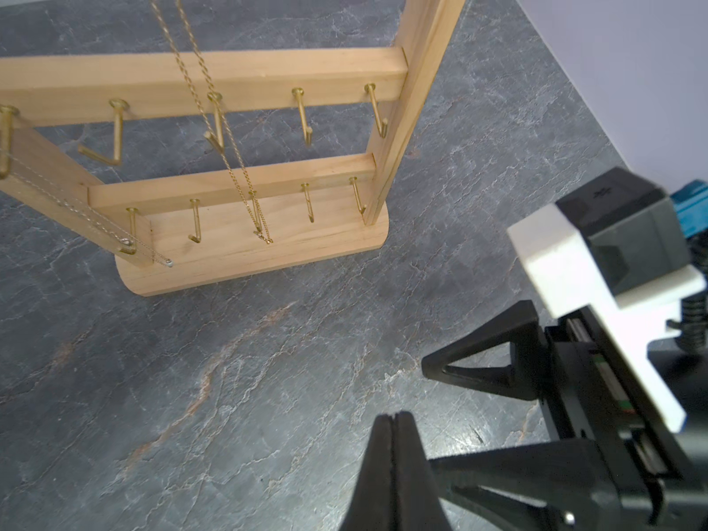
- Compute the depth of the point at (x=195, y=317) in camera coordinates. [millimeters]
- About 293 millimeters.
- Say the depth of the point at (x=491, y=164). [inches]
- It's 14.8 inches away.
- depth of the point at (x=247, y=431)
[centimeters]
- The camera is 27.3 centimeters from the point at (x=247, y=431).
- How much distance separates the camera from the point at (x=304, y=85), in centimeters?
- 15.8 centimeters.
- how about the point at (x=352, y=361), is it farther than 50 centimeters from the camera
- no
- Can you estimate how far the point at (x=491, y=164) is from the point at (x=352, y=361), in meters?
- My estimate is 0.292 meters.
